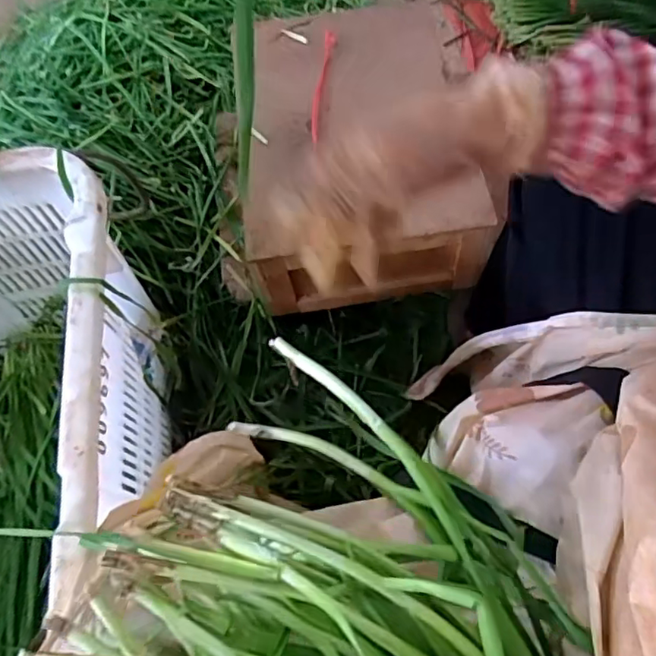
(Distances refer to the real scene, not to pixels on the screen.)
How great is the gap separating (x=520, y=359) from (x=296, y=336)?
35.8 centimetres

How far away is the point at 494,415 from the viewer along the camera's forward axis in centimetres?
38.8

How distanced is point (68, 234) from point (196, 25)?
1.732 ft

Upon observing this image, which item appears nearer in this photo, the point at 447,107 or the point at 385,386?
the point at 447,107

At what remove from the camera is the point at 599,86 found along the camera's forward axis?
10.53 inches

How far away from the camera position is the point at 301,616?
23.0 centimetres

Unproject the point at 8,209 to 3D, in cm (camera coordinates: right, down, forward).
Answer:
(-31.6, -12.0, 59.2)

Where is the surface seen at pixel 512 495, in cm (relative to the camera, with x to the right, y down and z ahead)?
(11.2, 10.0, 33.8)

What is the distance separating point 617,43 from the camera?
0.28 m

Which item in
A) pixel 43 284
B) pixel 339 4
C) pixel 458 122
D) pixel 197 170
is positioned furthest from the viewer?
pixel 339 4

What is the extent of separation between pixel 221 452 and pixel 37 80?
0.72 metres

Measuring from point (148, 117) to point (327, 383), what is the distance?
675 millimetres

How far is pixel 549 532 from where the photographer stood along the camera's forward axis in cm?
31.7

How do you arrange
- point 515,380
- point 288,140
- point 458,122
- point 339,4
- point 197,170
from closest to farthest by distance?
point 458,122, point 515,380, point 288,140, point 197,170, point 339,4

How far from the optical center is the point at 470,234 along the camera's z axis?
0.58m

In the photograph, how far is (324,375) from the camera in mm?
293

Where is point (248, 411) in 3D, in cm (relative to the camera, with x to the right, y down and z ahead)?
(-9.7, 10.4, 72.8)

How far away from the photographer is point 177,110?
2.720 feet

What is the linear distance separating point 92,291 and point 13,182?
173 millimetres

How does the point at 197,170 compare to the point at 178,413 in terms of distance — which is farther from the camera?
the point at 197,170

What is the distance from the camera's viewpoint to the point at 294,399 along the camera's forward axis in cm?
75.6

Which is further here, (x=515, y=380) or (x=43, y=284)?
(x=43, y=284)

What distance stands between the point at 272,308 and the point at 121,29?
508 millimetres
